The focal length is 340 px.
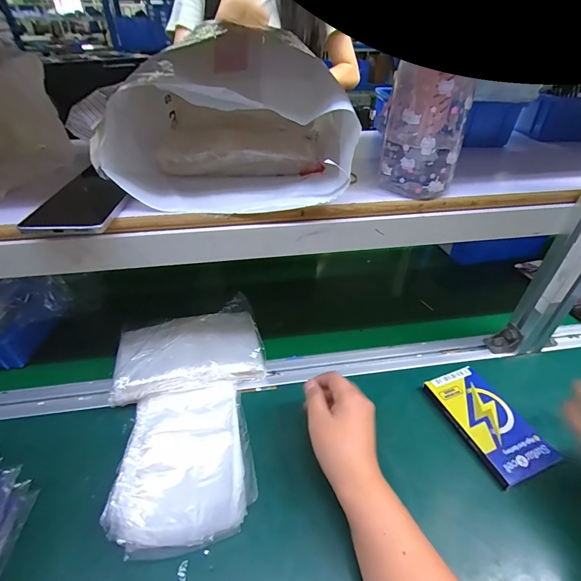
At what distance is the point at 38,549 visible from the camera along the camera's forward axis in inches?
12.47

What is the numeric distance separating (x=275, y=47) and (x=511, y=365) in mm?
497

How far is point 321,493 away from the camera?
343 millimetres

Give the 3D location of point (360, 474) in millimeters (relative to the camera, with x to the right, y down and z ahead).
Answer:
(63, 165, 308)

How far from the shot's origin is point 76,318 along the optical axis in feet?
1.715

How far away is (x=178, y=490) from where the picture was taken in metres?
0.347

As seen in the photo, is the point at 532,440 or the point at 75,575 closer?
the point at 75,575

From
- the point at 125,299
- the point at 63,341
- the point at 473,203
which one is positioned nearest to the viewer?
the point at 473,203

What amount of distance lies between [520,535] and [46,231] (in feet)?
1.733

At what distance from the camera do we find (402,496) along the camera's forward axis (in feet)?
1.219

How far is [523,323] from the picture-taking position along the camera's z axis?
48.3cm

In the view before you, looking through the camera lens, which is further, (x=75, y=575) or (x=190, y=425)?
(x=190, y=425)

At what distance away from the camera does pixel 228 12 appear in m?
0.596

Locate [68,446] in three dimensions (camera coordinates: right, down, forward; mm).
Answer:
(-255, 179, 394)

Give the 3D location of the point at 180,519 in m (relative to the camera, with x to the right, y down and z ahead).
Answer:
(-0.105, 0.218, 0.327)

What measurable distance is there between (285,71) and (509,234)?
32.6cm

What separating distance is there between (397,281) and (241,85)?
0.658 m

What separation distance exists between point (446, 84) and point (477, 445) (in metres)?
0.371

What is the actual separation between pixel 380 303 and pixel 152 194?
2.225 feet

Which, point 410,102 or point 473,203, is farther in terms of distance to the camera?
point 473,203

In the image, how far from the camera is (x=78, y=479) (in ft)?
1.202

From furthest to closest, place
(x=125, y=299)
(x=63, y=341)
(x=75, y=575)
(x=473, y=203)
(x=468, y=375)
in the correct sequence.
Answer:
(x=125, y=299) > (x=63, y=341) > (x=468, y=375) > (x=473, y=203) > (x=75, y=575)

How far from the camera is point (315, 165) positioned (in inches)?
16.24
